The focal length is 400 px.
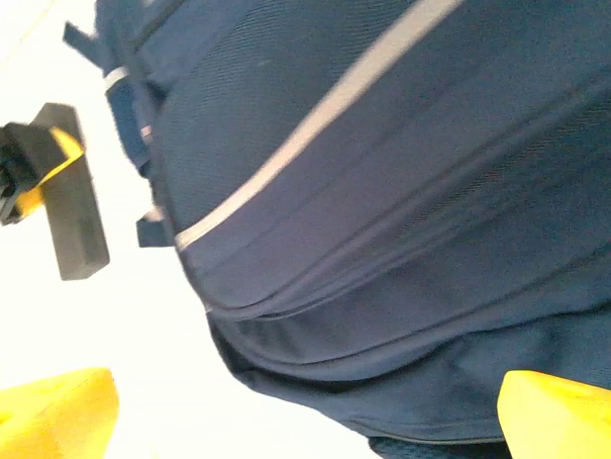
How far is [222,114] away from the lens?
199 millimetres

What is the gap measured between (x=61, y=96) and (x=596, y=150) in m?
0.540

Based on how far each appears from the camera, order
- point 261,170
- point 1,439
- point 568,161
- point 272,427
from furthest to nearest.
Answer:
point 272,427
point 261,170
point 568,161
point 1,439

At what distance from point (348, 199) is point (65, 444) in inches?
4.35

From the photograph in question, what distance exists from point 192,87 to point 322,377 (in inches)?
6.61

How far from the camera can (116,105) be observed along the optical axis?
301 mm

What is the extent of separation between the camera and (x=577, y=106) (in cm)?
10.8

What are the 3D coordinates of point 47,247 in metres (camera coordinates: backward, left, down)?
(-0.503, 0.330, 0.023)

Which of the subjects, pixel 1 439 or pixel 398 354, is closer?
pixel 1 439

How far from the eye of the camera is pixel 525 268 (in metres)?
0.129

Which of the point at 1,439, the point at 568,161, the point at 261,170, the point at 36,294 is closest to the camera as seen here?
the point at 1,439

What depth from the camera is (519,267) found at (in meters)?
0.130

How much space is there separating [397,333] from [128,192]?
0.338m

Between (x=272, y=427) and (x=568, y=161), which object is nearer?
(x=568, y=161)

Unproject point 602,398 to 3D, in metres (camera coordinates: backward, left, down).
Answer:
(-0.074, -0.057, 0.032)

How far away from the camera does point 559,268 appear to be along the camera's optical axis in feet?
0.412

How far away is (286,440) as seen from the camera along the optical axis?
0.294 metres

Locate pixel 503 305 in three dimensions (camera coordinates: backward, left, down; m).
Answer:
(-0.135, -0.068, 0.026)

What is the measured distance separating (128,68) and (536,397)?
0.307 meters

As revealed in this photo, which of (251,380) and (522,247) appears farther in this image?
(251,380)

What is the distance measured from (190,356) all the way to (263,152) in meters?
0.244

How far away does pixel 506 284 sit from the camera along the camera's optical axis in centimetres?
13.2

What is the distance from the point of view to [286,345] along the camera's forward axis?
0.572 ft
